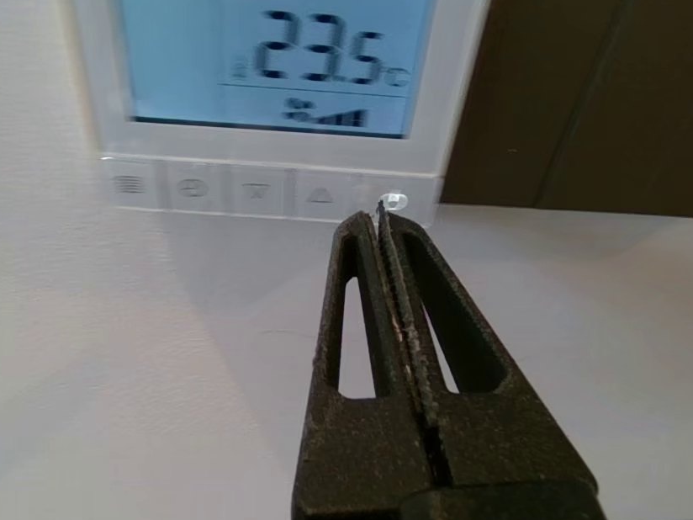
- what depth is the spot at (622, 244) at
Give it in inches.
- roughly 7.5 inches
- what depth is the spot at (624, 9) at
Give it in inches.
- roughly 4.9 inches
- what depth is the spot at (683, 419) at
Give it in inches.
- roughly 10.3 inches
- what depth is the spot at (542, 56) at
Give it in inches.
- roughly 5.0 inches
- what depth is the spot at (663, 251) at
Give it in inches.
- roughly 7.7 inches
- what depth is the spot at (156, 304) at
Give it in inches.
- roughly 7.7 inches
